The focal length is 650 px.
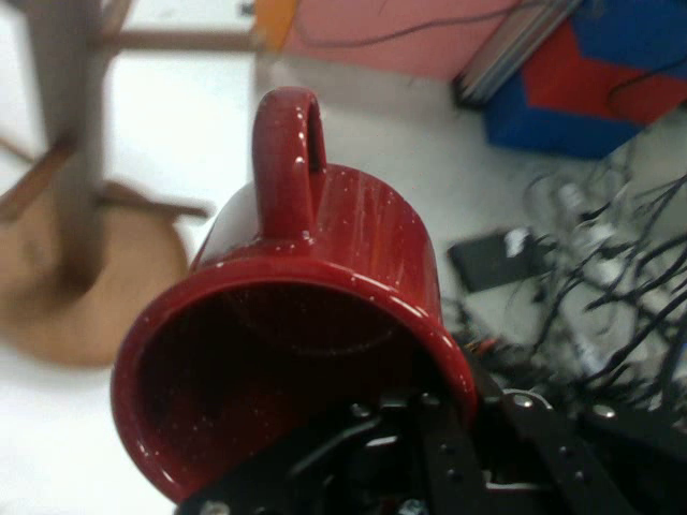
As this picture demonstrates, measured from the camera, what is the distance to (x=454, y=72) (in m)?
1.418

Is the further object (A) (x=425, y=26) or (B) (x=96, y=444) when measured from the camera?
(A) (x=425, y=26)

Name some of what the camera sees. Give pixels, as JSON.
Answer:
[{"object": "handle", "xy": [284, 150]}, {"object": "mug", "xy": [322, 311]}]

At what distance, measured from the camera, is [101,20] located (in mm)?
212

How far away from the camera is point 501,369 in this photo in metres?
0.768

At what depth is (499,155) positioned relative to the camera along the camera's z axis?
142.9 cm

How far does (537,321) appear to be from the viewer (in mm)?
1304

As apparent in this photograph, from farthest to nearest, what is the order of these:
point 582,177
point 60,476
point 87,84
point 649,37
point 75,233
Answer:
point 582,177
point 649,37
point 60,476
point 75,233
point 87,84

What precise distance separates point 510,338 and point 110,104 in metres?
0.940

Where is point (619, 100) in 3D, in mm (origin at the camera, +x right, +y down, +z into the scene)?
(549, -313, 1306)

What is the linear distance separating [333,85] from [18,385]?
1029 millimetres

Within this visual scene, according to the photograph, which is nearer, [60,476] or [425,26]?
[60,476]

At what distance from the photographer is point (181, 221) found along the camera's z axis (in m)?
0.503

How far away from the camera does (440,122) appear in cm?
140.6

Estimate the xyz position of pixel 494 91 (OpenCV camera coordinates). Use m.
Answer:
(0.321, -0.354, 1.398)

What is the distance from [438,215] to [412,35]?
0.357 m

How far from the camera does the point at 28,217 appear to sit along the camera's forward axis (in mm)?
460

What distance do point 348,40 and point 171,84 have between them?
0.794 meters
